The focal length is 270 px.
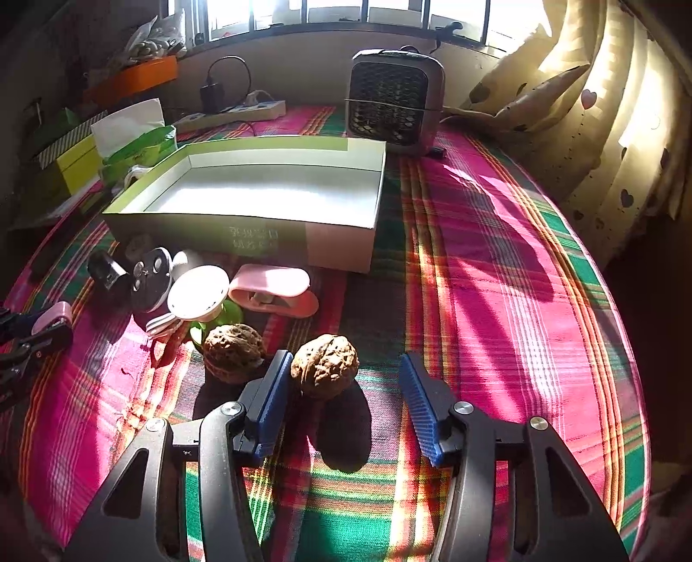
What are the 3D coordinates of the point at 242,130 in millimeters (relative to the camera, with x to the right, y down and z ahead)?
(-173, -274, 374)

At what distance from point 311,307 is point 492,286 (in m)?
0.12

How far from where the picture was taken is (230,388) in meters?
0.12

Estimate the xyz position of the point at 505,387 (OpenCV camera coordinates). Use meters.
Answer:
(0.087, 0.053, 0.117)

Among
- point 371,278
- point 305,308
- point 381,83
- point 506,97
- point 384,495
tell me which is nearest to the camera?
point 384,495

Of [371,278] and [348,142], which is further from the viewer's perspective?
[348,142]

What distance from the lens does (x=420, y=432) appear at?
8.1cm

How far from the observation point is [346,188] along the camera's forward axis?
9.04 inches

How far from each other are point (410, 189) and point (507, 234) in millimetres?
101

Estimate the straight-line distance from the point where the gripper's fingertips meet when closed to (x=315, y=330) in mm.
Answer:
24

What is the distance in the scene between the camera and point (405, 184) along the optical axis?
0.24 metres

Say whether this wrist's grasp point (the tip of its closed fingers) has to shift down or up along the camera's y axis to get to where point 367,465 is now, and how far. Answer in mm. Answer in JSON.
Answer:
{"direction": "down", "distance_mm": 39}

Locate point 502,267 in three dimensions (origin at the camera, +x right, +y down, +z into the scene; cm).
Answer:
(12.0, -1.7, 17.5)

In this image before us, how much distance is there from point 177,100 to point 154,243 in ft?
2.24

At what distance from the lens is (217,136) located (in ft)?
1.19

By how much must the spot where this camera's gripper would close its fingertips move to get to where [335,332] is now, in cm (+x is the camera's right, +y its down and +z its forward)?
(-0.5, -1.4, 1.1)

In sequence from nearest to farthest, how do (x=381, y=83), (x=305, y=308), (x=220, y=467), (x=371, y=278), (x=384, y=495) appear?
(x=220, y=467) < (x=384, y=495) < (x=305, y=308) < (x=371, y=278) < (x=381, y=83)

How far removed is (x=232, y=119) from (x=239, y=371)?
508mm

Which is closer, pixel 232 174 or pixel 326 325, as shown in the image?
pixel 326 325

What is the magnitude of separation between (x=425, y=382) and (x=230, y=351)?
0.08m

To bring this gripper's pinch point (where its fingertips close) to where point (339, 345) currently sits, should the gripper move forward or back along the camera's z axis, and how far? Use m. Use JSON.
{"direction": "back", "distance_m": 0.018}

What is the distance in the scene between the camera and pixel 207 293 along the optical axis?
115 mm

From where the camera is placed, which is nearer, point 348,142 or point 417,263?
point 417,263

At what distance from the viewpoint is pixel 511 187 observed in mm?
270

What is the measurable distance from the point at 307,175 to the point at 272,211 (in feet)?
0.22

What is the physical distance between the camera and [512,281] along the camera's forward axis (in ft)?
0.55

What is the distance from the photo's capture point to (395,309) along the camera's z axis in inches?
5.90
